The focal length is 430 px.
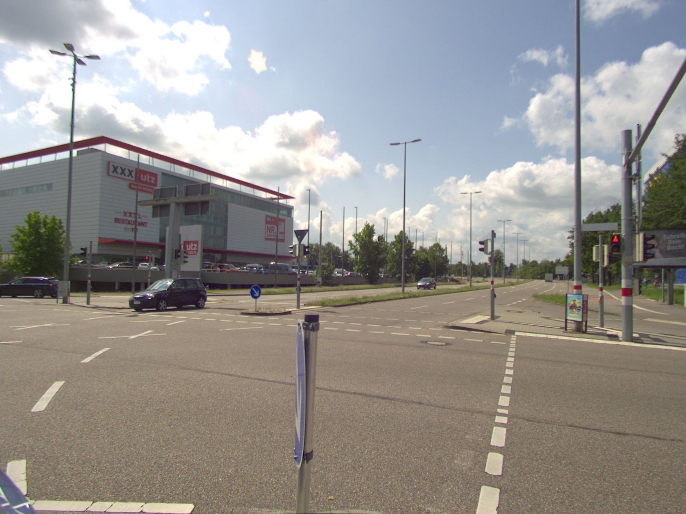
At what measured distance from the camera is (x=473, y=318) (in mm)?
17403

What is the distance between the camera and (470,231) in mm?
55452

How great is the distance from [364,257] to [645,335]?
5885cm

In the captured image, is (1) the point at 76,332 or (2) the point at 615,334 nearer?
(1) the point at 76,332

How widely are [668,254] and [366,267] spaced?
4498 centimetres

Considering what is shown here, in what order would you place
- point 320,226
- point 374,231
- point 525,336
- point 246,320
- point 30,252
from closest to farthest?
point 525,336
point 246,320
point 30,252
point 320,226
point 374,231

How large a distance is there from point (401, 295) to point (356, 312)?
12991 mm

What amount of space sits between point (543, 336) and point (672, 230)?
25.8 m

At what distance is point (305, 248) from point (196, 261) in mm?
21612

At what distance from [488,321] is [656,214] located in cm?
3323

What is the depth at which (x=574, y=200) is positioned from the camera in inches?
591

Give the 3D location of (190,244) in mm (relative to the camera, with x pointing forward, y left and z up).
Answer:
(39680, 14341, 1124)

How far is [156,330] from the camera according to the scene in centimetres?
1184

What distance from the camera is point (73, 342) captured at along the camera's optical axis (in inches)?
354

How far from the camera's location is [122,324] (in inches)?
509

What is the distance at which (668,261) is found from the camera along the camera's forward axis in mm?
31342

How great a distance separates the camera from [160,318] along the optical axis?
594 inches

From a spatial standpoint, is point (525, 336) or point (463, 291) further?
point (463, 291)

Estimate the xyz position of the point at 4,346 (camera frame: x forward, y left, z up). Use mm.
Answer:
(8379, 6830, -1758)

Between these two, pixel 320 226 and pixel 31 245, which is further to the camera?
pixel 320 226

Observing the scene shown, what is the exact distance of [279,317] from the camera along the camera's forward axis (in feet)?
55.3

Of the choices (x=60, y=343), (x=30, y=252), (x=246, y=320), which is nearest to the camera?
(x=60, y=343)

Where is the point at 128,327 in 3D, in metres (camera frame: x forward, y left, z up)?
(11.99, 6.12, -1.97)
